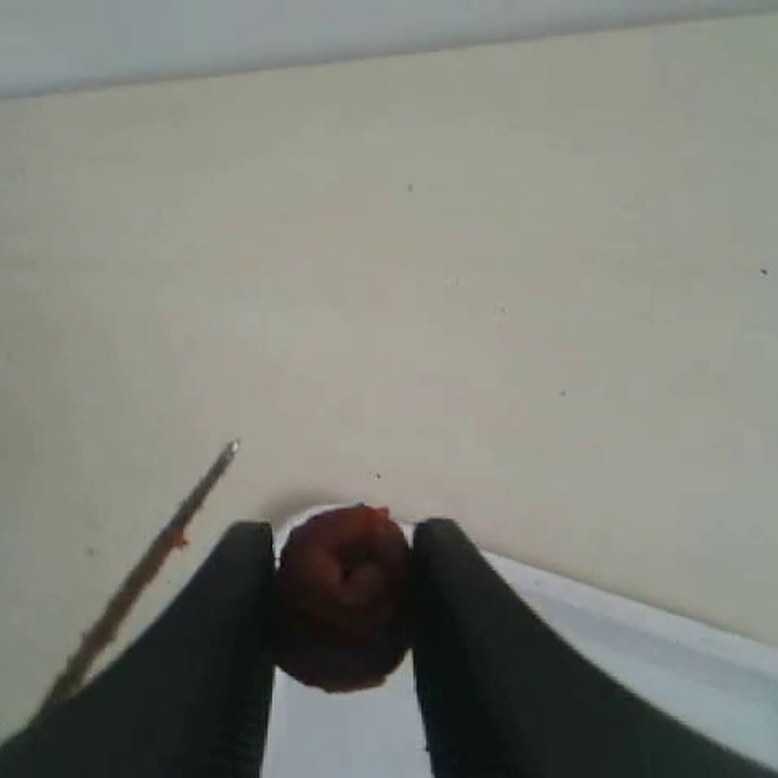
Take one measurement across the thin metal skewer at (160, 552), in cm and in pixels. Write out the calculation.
Real size: about 13.7 cm
Opposite edges: (43, 713), (239, 446)
Size in the image = sqrt((239 - 43)^2 + (713 - 446)^2) = 331 px
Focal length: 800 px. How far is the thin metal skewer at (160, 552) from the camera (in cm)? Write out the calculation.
Distance = focal length * real size / size in the image = 800 * 13.7 / 331 = 33.1 cm
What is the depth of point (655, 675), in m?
0.235
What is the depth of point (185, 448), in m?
0.339
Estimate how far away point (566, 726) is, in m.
0.067
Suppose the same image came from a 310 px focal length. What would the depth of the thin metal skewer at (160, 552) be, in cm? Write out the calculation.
Distance = focal length * real size / size in the image = 310 * 13.7 / 331 = 12.8 cm
